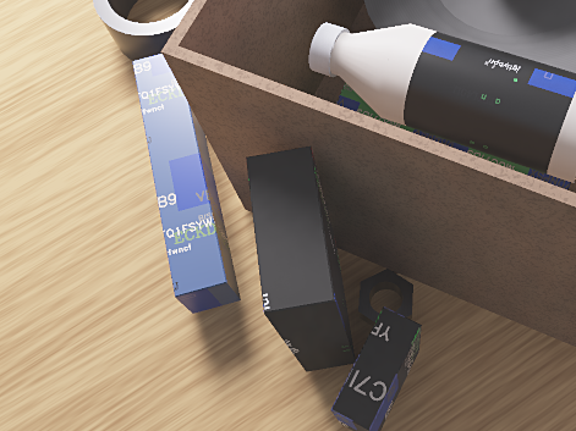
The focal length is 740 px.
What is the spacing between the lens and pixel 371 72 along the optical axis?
1.344ft

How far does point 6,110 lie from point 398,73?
1.303 feet

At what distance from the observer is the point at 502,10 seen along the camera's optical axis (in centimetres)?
46.5

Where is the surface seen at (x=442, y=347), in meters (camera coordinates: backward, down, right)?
(-0.528, 0.096, 0.112)

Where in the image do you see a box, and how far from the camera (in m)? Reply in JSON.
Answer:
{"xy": [378, 374], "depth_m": 0.443}

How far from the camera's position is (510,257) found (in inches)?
16.41

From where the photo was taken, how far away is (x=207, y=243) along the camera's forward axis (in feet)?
1.744

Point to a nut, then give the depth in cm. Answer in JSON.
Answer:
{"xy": [384, 283], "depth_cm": 53.6}

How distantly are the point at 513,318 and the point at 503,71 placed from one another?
211 millimetres

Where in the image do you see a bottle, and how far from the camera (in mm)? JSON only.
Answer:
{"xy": [467, 93], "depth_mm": 385}

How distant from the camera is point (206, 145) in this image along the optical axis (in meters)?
0.607

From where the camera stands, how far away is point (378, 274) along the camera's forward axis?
1.751ft

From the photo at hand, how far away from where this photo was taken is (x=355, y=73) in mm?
420

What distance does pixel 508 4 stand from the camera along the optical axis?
0.465 metres

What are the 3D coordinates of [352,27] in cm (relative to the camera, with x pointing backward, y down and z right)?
(-63.7, -16.4, 5.6)
